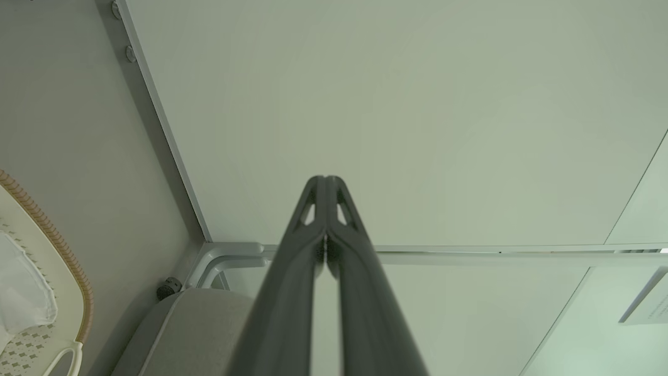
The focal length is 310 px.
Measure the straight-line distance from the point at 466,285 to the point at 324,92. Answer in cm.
74.7cm
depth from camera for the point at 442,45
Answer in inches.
22.5in
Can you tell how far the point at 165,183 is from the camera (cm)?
81.7cm
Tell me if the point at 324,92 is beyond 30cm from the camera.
yes
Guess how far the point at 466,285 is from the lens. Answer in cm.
98.5cm
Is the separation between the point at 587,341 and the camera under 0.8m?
no
